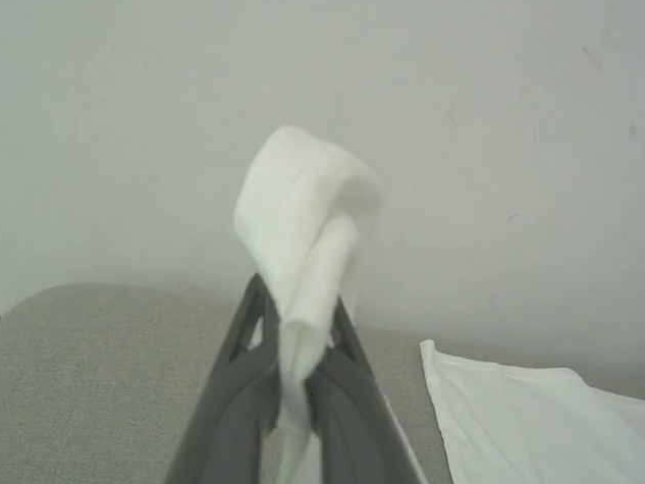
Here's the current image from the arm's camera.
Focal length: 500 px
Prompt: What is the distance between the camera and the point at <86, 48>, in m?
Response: 0.511

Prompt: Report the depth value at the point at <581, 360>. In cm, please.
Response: 75.6

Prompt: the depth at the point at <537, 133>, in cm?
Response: 55.5

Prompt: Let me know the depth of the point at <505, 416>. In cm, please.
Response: 48.8

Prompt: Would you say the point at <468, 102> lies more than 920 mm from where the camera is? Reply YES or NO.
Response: NO

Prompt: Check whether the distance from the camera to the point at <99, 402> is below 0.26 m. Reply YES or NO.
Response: NO

